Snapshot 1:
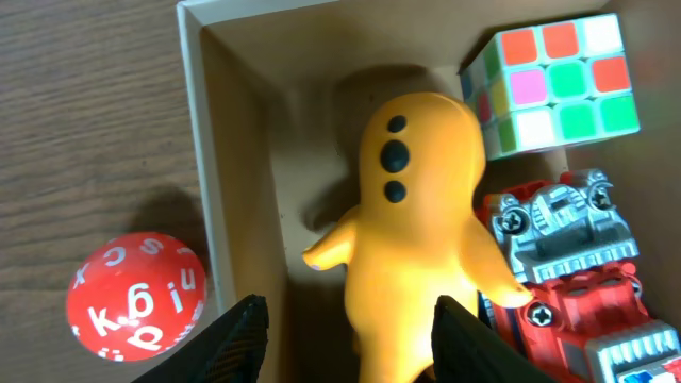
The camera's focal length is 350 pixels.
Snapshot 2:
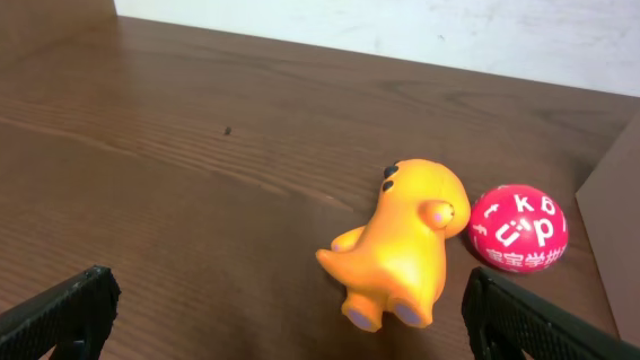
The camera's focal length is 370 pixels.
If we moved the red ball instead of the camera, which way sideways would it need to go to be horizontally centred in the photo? Left
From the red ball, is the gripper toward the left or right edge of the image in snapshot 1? Right
